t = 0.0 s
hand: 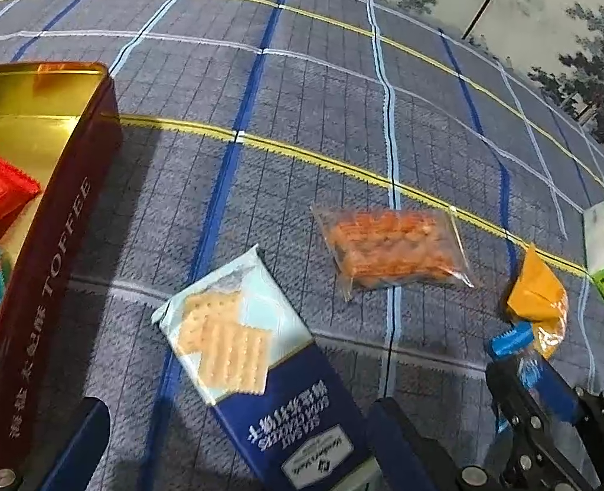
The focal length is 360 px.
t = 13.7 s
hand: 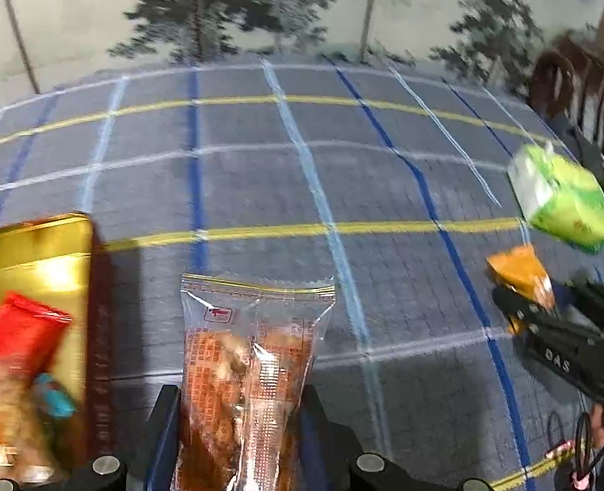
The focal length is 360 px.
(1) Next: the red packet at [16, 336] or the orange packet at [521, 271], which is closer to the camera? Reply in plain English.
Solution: the red packet
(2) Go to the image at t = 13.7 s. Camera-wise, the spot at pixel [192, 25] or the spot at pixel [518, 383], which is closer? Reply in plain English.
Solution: The spot at pixel [518, 383] is closer.
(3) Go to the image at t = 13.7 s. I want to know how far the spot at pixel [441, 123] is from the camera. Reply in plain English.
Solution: The spot at pixel [441, 123] sits about 45.5 cm away.
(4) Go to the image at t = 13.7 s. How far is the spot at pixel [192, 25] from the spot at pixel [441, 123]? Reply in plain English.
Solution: About 69.6 cm, straight-line.
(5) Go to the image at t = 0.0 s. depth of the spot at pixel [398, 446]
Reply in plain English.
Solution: Its depth is about 8.6 cm.
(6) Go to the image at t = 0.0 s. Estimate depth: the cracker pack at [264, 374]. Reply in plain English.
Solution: Estimated at 14.0 cm.
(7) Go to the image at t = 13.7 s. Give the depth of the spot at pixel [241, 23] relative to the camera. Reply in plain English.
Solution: I'd estimate 83.4 cm.
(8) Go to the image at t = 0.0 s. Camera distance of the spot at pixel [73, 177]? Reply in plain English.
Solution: Around 13.5 cm.
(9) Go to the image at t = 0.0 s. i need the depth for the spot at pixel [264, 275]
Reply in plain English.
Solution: I'd say 16.1 cm.
